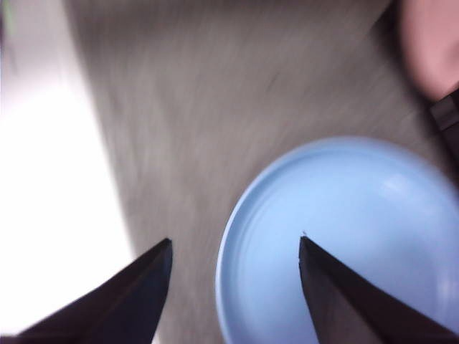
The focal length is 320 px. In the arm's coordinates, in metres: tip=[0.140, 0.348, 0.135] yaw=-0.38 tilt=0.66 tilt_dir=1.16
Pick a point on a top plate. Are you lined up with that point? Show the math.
Top plate: at (378, 208)
Going straight down, the gripper lands at: (230, 257)
Error right in the picture ≈ 0.113 m
Error up in the picture ≈ 0.038 m
Picture right, in the arm's axes = (cos(yaw), sin(yaw)) = (cos(-0.38), sin(-0.38)) = (0.929, -0.371)
Picture up, in the arm's axes = (-sin(yaw), cos(yaw)) = (0.371, 0.929)
Move = error right × picture right + error up × picture up = 0.113 × (0.929, -0.371) + 0.038 × (0.371, 0.929) = (0.119, -0.007) m
New position = tip + move = (0.140, 0.348) + (0.119, -0.007) = (0.259, 0.341) m
Length of the move = √(0.119² + (-0.007)²) = 0.119 m
Lined up (within 0.02 m)? 0.119 ≥ 0.02, so no
